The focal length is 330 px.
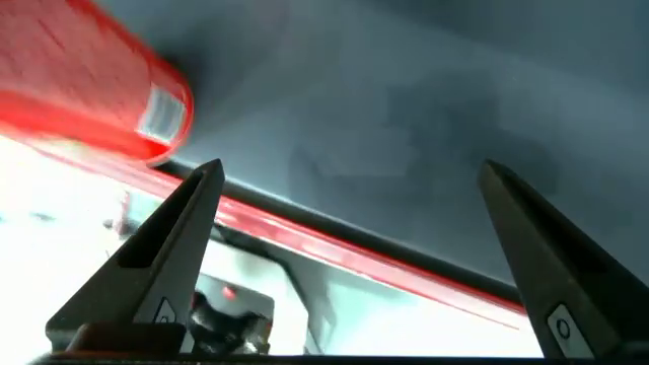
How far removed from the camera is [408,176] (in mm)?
201

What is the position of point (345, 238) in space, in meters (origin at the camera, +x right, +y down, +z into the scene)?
(0.014, 0.033, 0.201)

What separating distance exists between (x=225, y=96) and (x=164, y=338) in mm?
169

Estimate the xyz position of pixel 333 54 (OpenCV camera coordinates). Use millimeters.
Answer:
(7, -81, 209)

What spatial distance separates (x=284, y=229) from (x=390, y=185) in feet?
0.228

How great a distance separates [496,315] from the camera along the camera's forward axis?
19.1cm

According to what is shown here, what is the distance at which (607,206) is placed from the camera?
0.653 feet

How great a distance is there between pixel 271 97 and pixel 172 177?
0.257 ft

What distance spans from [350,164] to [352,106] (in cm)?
3.6

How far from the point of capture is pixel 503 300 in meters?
0.193

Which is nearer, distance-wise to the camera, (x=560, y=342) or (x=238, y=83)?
(x=560, y=342)

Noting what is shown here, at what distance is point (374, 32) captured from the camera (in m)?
0.210

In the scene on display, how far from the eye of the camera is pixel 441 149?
0.665ft

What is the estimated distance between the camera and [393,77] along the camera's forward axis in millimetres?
207

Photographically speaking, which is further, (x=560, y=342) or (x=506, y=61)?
(x=506, y=61)

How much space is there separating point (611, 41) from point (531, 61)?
52mm

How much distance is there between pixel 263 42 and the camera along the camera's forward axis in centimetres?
20.9

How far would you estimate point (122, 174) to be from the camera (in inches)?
8.19

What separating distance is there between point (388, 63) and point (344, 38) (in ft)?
0.106

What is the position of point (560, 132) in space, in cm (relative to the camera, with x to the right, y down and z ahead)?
(14.6, -3.2, 20.3)
